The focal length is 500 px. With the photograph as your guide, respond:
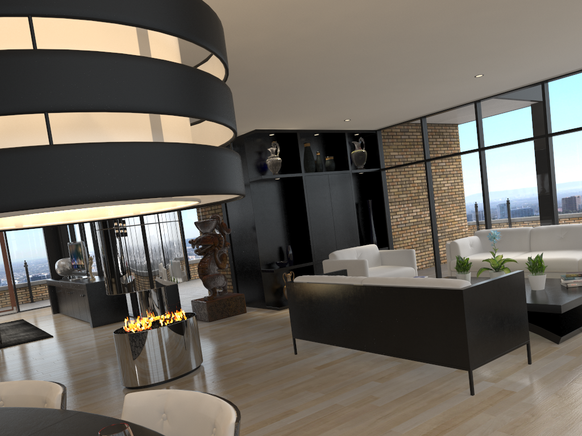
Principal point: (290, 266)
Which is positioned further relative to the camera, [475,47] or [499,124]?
[499,124]

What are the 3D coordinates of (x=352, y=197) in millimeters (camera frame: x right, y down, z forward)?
(1044, -1176, 8576)

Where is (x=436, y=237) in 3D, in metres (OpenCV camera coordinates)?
(2.41, -0.48, 8.34)

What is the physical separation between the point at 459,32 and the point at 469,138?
3612 mm

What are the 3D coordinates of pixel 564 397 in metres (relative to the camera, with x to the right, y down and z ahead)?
(1.78, 0.85, 3.26)

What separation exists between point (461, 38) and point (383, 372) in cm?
297

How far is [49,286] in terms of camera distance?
1052 cm

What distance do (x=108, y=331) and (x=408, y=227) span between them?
525cm

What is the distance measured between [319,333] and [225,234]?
11.7 ft

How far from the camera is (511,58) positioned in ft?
17.2

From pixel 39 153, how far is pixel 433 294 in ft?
11.0

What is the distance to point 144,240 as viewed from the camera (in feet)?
14.9

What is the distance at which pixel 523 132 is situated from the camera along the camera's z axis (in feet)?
22.7

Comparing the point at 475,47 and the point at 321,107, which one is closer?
the point at 475,47

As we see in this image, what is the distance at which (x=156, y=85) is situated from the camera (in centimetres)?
59

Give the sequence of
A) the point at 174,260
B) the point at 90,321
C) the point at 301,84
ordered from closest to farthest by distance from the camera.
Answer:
the point at 174,260, the point at 301,84, the point at 90,321

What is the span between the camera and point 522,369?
385 centimetres

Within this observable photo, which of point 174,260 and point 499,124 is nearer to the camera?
point 174,260

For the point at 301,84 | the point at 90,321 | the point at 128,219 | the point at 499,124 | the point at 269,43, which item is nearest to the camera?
the point at 269,43

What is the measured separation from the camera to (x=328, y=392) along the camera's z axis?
3891 mm

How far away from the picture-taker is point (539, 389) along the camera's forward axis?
344 cm

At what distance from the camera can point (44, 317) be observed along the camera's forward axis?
10345 mm

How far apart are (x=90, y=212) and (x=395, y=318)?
134 inches
